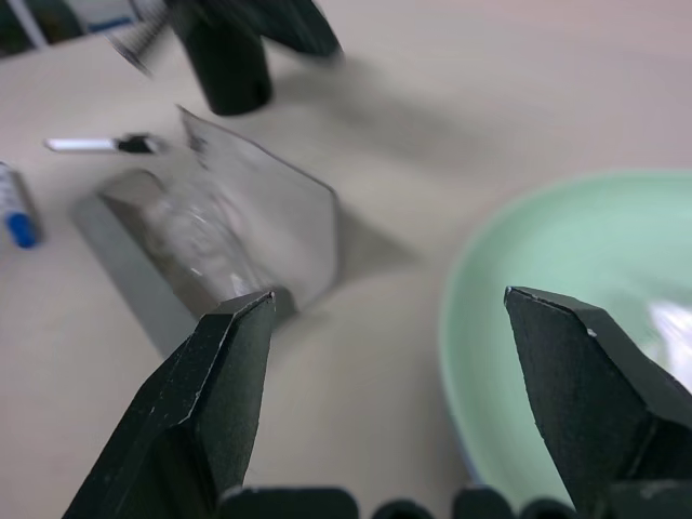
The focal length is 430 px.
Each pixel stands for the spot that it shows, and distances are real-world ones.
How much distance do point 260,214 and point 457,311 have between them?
0.409 ft

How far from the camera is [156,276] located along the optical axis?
0.19 meters

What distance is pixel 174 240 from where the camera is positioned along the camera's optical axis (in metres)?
0.24

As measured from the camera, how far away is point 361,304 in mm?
196

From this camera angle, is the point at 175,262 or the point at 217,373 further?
the point at 175,262

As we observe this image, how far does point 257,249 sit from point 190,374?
0.16 m

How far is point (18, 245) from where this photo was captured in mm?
256

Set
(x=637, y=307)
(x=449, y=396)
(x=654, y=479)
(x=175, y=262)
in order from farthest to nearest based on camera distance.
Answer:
1. (x=175, y=262)
2. (x=637, y=307)
3. (x=449, y=396)
4. (x=654, y=479)

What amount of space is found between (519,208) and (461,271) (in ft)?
0.15

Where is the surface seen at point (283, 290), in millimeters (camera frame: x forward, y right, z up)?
(191, -26, -14)

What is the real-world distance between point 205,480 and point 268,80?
332 mm

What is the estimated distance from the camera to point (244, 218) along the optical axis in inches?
9.60

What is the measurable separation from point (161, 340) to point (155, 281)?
0.03 m

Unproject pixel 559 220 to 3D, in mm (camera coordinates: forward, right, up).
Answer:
(190, 98, 18)

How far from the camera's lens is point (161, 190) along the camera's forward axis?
0.892ft

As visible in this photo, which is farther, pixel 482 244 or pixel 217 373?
pixel 482 244

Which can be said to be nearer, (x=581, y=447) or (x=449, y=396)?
(x=581, y=447)

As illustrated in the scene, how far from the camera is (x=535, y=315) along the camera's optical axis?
89 millimetres

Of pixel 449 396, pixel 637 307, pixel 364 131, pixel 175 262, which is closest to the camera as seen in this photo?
pixel 449 396

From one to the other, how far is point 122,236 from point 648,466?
218mm

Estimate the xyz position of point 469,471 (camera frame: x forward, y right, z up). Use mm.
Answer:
(136, 42, -68)

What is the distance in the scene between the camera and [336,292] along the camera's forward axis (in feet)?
0.67

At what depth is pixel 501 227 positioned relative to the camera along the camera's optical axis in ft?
0.62
